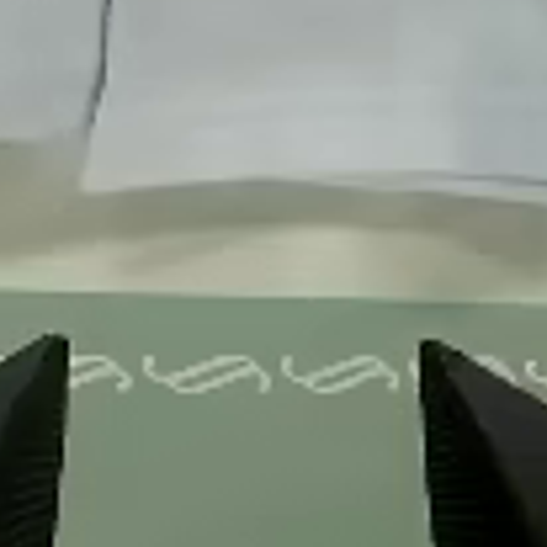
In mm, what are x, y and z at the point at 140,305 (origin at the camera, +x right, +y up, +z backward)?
(-30, -7, -289)

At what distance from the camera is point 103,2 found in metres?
0.28

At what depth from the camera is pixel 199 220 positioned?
0.29 meters

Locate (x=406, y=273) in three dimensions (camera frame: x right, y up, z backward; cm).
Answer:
(3.3, 0.0, -31.5)

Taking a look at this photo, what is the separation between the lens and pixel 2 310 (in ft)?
0.91

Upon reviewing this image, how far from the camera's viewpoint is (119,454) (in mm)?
291

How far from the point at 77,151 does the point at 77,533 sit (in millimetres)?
86

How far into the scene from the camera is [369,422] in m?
0.32

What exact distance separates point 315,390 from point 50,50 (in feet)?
0.34

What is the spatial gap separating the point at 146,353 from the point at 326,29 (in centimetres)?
8.6

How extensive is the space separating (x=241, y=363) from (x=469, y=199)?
0.235 ft

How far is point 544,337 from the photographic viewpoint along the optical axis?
33.4 centimetres

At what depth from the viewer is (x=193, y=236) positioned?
292 mm

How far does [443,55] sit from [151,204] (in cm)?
8.3

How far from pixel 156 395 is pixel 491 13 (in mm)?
125

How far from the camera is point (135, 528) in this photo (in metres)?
0.29

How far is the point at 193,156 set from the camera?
0.948ft

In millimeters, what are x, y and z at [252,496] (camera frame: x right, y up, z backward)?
(-5, -53, -306)
